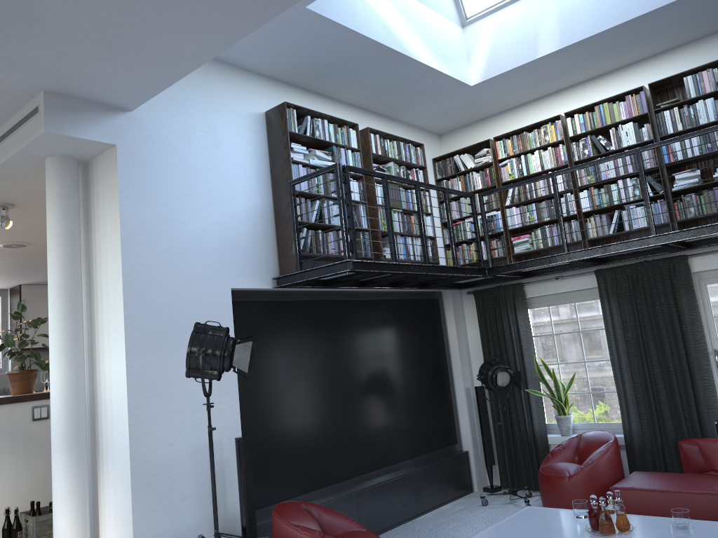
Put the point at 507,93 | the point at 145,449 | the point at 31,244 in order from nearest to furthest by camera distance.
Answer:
the point at 145,449 < the point at 507,93 < the point at 31,244

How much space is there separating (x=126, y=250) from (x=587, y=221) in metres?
4.69

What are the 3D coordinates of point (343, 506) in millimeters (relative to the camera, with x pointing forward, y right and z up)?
(5811, -148, -2453)

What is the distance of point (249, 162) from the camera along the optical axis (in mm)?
5730

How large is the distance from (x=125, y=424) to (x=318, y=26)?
3512mm

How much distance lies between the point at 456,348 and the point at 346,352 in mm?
1908

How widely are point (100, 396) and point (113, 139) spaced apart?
6.40 ft

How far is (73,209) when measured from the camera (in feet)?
15.8

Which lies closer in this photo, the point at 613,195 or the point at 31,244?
the point at 613,195

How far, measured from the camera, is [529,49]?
642 cm

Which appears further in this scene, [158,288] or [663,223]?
[663,223]

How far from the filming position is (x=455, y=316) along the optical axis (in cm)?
778

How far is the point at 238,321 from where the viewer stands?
5.42m

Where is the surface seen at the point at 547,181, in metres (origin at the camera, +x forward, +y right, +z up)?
(7.05, 2.14, 0.72)

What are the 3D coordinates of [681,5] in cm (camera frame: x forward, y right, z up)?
(562, 292, 216)

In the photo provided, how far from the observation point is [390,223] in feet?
18.4

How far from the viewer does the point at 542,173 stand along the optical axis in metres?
7.14

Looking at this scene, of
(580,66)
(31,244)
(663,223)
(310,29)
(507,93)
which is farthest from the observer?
(31,244)

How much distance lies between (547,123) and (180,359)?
4862 mm

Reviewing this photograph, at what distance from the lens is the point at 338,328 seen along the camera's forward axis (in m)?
6.34

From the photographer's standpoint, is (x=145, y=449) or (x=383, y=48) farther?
(x=383, y=48)

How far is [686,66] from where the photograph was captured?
21.0ft

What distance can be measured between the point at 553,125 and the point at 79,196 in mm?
5046
